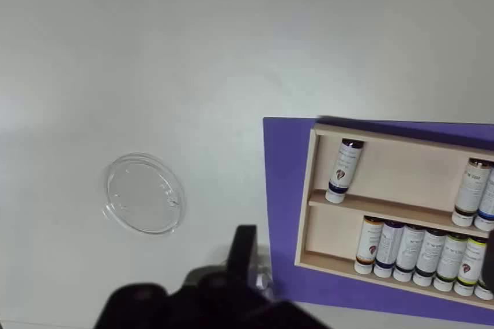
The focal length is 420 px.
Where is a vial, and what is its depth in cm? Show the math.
Location: (477, 171)
Edges: (460, 226), (480, 160)
Span in pixels = sqrt((480 - 460)**2 + (226 - 160)**2) = 69 px
Physical span ~ 7.6 cm
Depth = focal length * physical span / span in pixels = 420 * 7.6 / 69 = 46.3 cm
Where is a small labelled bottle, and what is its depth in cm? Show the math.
Location: (351, 147)
Edges: (332, 202), (353, 139)
Span in pixels = sqrt((353 - 332)**2 + (202 - 139)**2) = 66 px
Physical span ~ 7.8 cm
Depth = focal length * physical span / span in pixels = 420 * 7.8 / 66 = 49.6 cm
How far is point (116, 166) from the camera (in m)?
0.558
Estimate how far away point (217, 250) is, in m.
0.583
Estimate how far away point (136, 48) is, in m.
0.485
